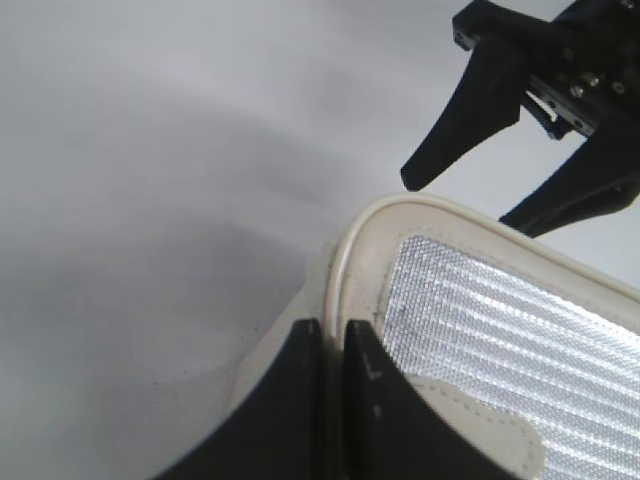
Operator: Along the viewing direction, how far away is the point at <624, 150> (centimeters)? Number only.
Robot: 18.7
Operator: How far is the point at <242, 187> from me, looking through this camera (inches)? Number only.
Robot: 11.7
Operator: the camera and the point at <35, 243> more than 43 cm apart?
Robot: No.
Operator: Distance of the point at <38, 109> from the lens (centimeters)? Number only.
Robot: 28.4
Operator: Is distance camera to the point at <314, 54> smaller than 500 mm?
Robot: Yes.
